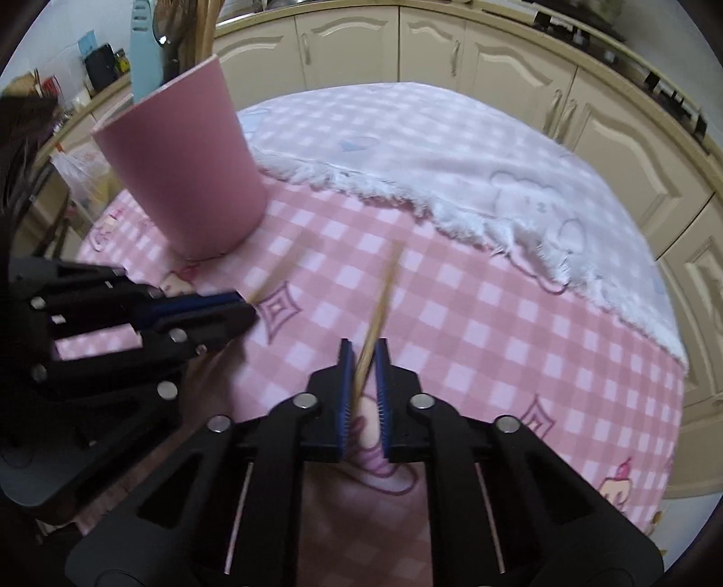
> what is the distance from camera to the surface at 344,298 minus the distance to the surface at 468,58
Around -488 millimeters.
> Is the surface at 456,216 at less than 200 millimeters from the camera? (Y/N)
Y.
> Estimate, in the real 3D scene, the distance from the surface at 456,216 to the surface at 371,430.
Around 124 millimeters.
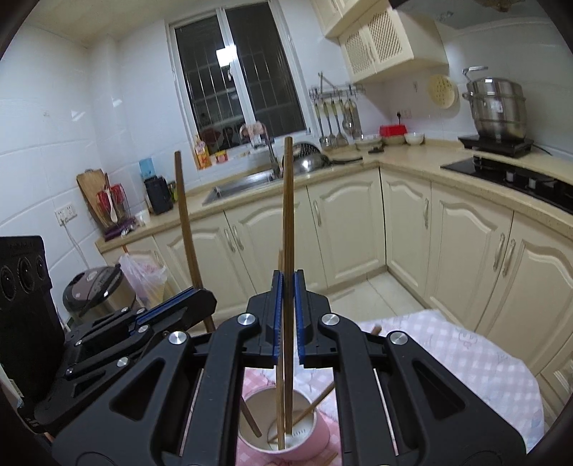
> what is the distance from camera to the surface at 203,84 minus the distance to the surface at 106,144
Around 266 millimeters.
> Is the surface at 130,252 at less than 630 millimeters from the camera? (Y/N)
N.
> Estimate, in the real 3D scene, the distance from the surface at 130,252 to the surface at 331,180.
Around 1181 millimeters.
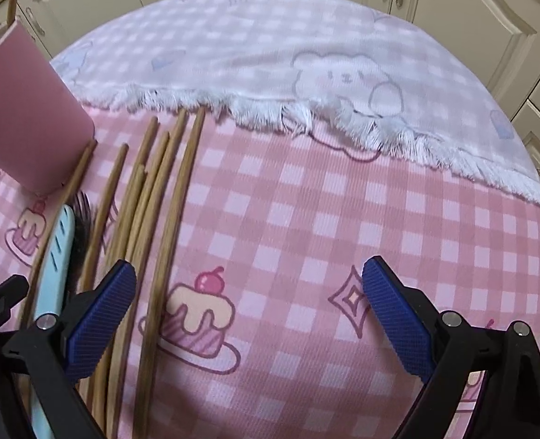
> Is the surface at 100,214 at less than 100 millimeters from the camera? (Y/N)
N.
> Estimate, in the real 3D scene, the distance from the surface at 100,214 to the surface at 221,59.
Around 143 millimeters.
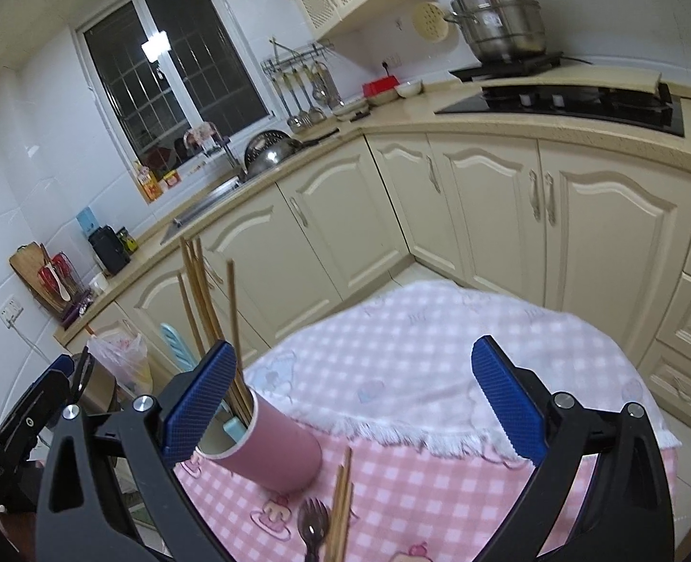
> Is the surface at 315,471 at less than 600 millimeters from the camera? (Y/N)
Y.
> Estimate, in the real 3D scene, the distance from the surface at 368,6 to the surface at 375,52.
Around 546 millimeters.
